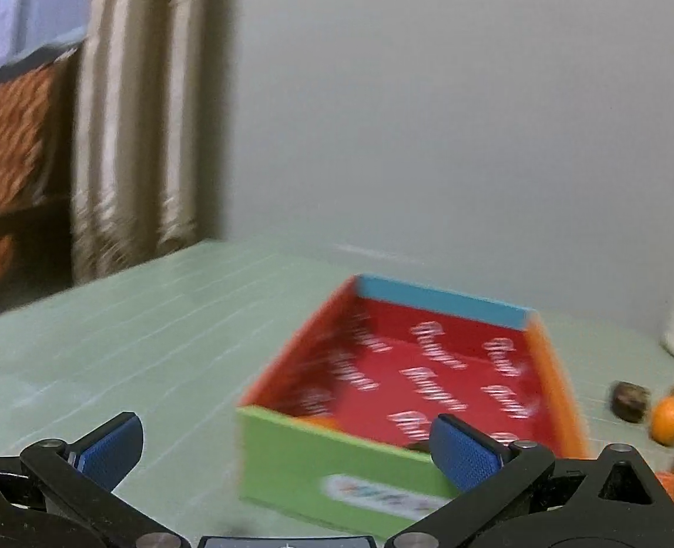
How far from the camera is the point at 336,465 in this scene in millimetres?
166

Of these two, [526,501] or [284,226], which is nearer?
[526,501]

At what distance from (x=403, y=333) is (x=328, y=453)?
227 millimetres

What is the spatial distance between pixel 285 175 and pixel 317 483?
0.561 metres

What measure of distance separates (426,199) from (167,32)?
485 mm

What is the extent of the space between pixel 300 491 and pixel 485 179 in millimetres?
503

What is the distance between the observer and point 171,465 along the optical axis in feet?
0.661

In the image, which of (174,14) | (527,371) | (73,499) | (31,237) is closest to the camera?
(73,499)

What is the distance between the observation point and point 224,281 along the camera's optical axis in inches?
19.35

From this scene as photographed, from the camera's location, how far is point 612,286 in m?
0.526

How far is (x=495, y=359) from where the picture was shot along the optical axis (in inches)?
14.41

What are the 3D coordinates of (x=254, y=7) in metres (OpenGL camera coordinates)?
(-0.123, 0.447, -0.626)

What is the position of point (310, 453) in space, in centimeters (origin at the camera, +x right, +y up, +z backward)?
(-1.0, -7.2, -16.8)

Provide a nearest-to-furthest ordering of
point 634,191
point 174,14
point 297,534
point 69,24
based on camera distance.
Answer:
point 297,534 < point 634,191 < point 174,14 < point 69,24

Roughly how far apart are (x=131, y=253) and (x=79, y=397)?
451mm

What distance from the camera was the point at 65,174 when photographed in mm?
669

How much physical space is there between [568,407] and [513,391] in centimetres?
11.7

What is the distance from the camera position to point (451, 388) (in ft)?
1.049

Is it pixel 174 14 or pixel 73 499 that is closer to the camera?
pixel 73 499

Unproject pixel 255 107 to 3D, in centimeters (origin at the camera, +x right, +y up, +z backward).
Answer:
(-12.6, 27.1, -66.6)

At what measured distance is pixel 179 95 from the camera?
2.028ft

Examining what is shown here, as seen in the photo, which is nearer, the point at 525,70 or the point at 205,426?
the point at 205,426

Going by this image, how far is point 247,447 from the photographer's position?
0.580 feet
